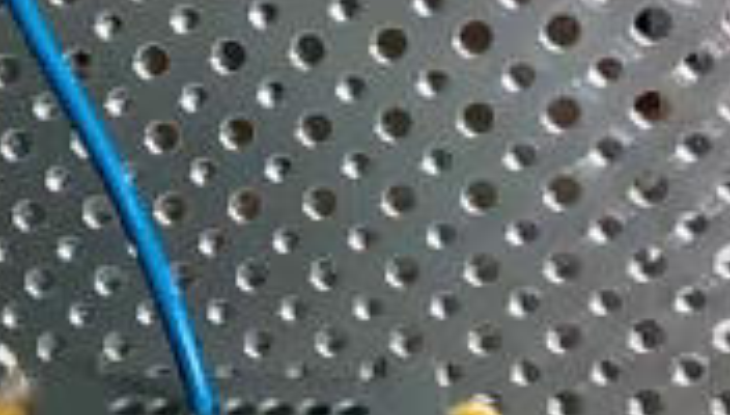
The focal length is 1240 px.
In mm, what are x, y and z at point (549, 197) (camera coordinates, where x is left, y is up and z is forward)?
(-46, 2, 320)

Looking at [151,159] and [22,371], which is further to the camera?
[22,371]

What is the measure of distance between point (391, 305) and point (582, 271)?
0.049 m

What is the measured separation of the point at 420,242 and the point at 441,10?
0.060 meters

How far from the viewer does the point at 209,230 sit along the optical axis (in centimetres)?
32.9

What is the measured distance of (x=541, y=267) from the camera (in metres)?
0.325

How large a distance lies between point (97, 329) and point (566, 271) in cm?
12.8

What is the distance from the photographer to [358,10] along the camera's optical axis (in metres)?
0.309

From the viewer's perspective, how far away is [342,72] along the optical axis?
0.312 meters

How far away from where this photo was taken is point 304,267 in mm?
330

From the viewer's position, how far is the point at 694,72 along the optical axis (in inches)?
12.05

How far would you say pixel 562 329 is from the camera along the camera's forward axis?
1.094 feet

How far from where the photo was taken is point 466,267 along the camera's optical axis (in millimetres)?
327

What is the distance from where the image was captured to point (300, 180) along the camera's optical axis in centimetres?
32.2

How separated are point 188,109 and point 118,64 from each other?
21 millimetres

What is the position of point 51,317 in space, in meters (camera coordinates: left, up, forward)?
(0.087, -0.031, 0.342)

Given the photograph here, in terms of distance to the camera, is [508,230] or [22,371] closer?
[508,230]

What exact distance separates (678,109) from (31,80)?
161 millimetres

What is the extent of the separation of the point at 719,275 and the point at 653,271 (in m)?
0.015

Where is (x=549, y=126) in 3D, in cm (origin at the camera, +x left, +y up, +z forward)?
(-4.5, 2.0, 31.3)
